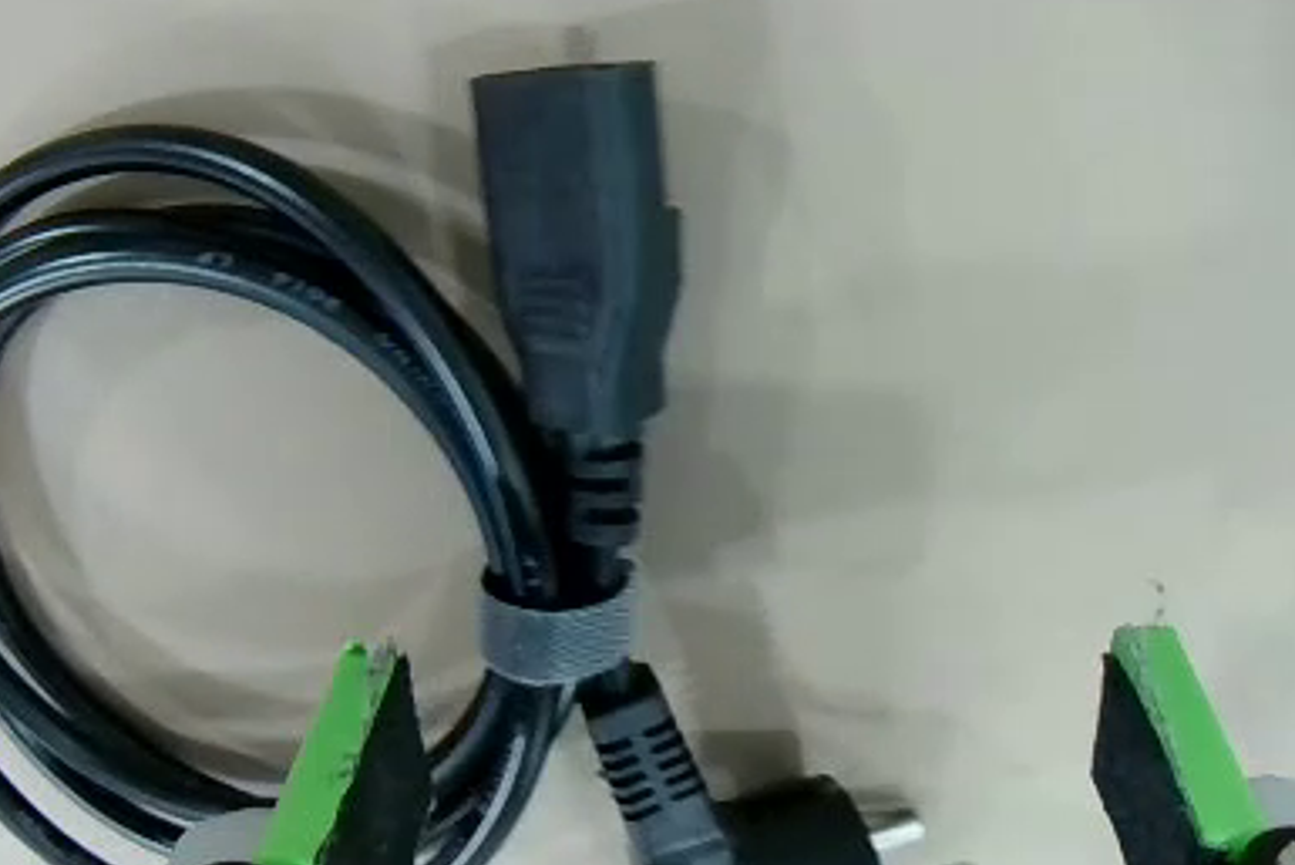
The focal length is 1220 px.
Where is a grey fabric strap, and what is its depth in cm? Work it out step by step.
Location: (536, 647)
Edges: (481, 643), (632, 629)
Apparent size = √((632 − 481)² + (643 − 629)²) = 152 px
Actual size ≈ 2.0 cm
Depth = focal length × actual size / apparent size = 1220 × 2.0 / 152 = 16.1 cm
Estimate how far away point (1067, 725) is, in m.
0.20
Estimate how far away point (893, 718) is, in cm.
19.7
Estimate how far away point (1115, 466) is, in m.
0.18
